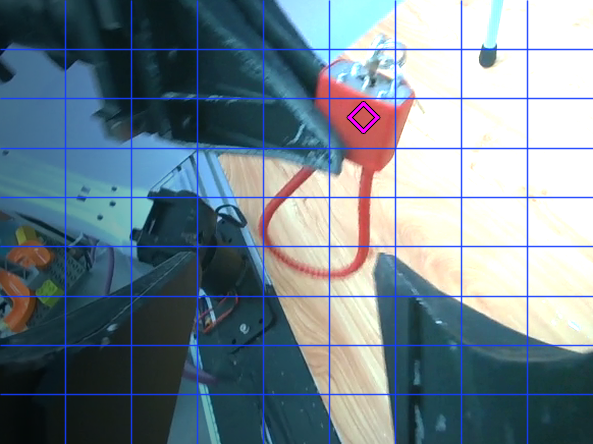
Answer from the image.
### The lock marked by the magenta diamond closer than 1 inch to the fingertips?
No

